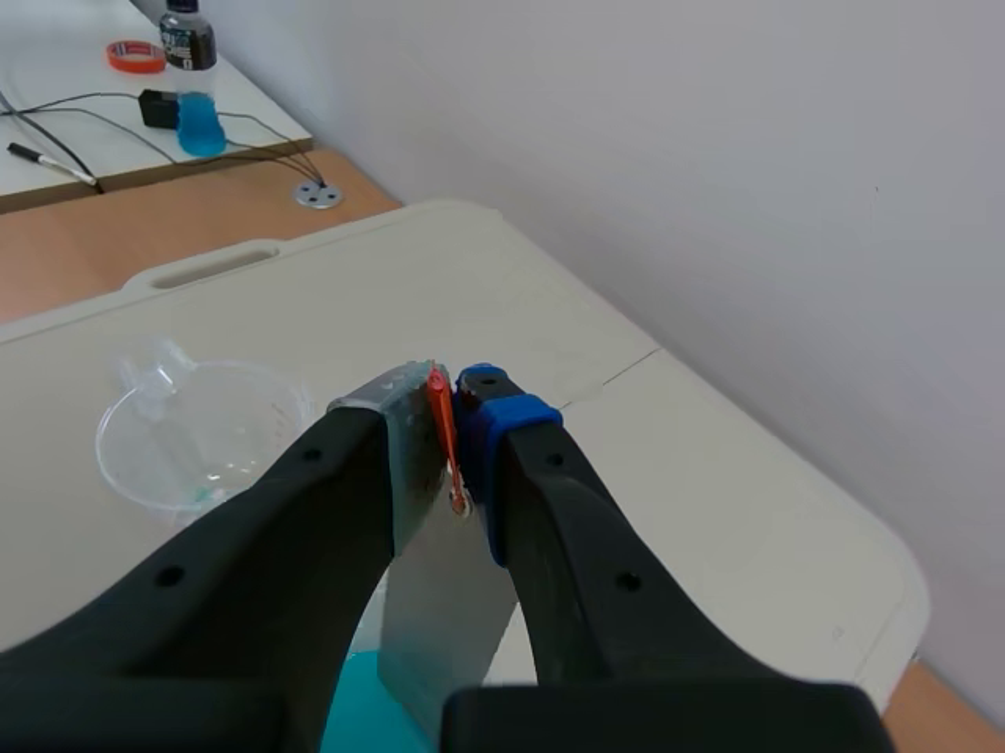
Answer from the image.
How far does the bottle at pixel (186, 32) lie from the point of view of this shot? 81.9 centimetres or so.
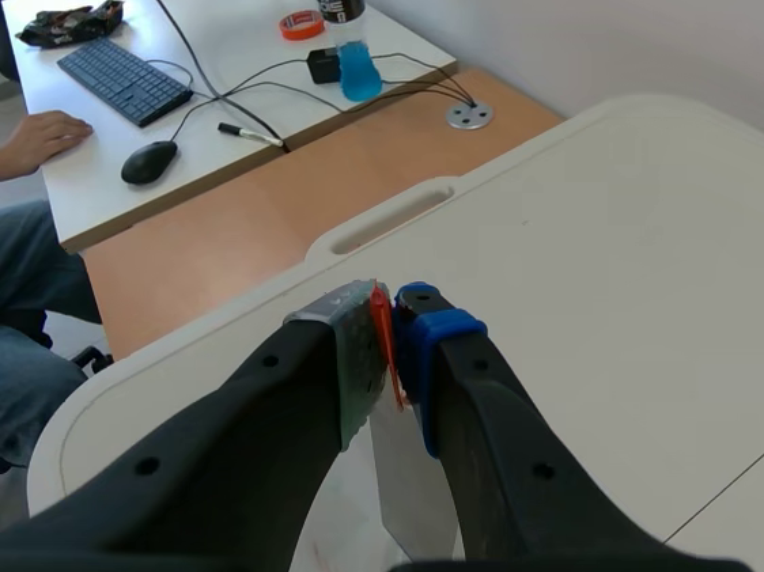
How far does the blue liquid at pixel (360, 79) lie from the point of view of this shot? 88.4 centimetres or so.
